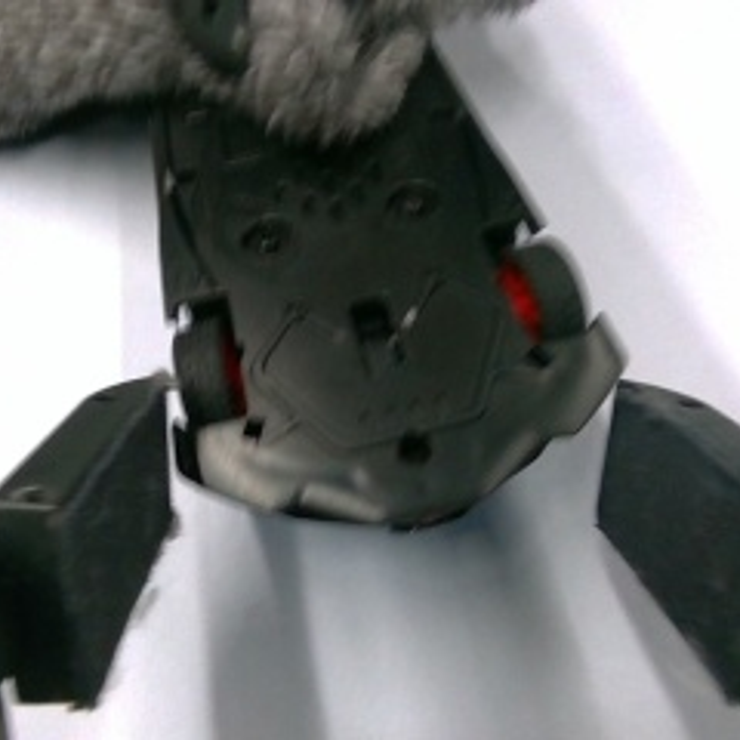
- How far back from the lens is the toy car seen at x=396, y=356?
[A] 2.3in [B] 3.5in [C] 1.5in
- [B] 3.5in
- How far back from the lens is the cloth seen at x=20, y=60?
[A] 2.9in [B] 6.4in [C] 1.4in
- [B] 6.4in
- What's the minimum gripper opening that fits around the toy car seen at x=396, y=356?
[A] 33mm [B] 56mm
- [B] 56mm
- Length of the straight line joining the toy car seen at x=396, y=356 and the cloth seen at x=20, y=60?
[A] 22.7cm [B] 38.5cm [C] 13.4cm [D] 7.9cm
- [C] 13.4cm
